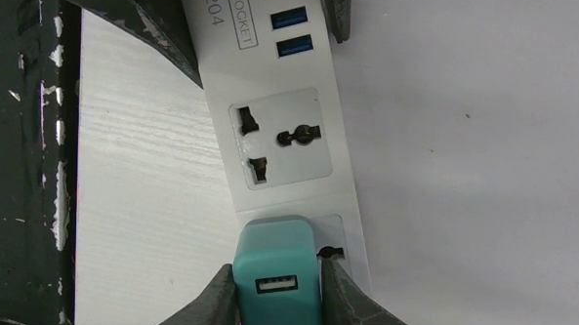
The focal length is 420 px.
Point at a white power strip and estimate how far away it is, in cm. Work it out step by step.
Location: (256, 23)
Edge pixels: (220, 150), (342, 123)
Size in the image = sqrt((342 - 220)^2 + (150 - 123)^2) = 125 px
True size ≈ 4.7 cm
Depth = focal length * true size / size in the image = 420 * 4.7 / 125 = 15.8 cm
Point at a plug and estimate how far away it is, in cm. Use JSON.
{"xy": [275, 270], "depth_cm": 12.4}
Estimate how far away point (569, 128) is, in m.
0.179
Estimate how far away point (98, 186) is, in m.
0.205
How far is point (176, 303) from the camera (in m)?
0.223
